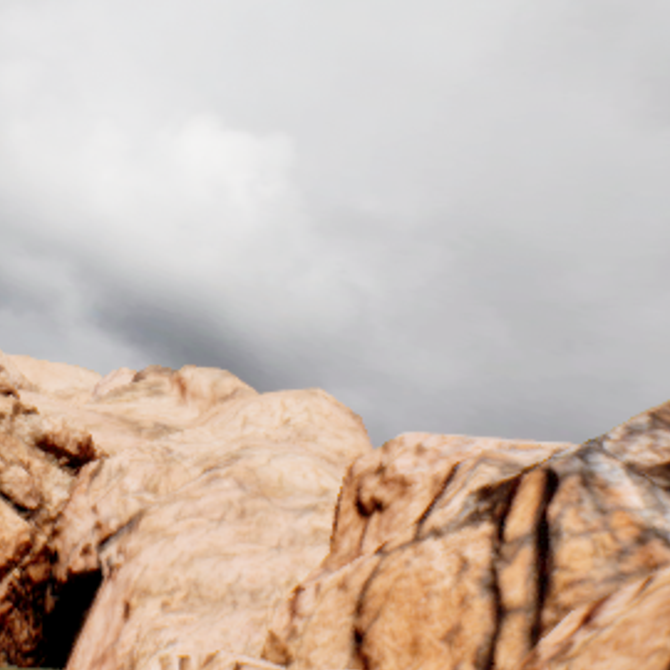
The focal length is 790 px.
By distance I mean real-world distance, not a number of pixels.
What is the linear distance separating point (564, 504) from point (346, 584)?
6.77 m

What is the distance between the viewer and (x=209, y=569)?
26152mm

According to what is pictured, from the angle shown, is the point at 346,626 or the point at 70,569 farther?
the point at 70,569

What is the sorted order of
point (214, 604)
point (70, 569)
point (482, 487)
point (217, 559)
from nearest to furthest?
point (482, 487), point (214, 604), point (217, 559), point (70, 569)

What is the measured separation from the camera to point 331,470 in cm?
3418

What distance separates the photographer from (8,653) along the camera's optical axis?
106 ft

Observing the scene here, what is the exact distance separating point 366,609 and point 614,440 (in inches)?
275

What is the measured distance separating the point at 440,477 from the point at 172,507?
35.6 feet

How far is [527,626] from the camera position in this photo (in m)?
17.3

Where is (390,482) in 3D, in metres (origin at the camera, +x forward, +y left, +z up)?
(26.24, -1.38, -4.36)

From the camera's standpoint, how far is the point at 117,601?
26325 millimetres

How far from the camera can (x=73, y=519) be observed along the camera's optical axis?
3326 cm

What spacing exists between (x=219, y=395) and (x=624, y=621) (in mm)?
46512

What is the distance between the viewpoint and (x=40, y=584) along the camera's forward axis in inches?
1327

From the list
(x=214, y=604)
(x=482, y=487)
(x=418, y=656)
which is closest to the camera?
(x=418, y=656)

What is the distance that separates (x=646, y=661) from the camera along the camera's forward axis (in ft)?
31.4

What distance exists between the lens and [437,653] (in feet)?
60.5

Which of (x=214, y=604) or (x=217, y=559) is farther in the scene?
(x=217, y=559)

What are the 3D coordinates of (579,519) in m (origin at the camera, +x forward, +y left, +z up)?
(17.55, -4.47, -3.43)

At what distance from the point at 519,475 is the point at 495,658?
4172 mm

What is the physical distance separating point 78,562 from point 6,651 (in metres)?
5.00

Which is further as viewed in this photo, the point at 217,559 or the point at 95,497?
the point at 95,497

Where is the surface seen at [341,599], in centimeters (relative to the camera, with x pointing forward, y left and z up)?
(2178, 14, -654)
